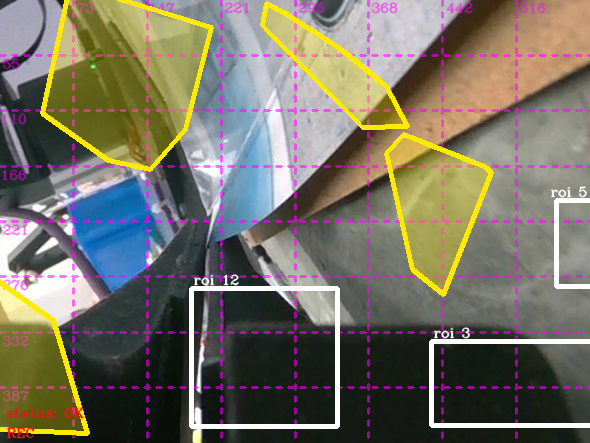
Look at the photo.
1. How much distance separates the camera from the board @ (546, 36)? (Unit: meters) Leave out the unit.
0.04
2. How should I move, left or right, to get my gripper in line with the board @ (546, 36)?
right
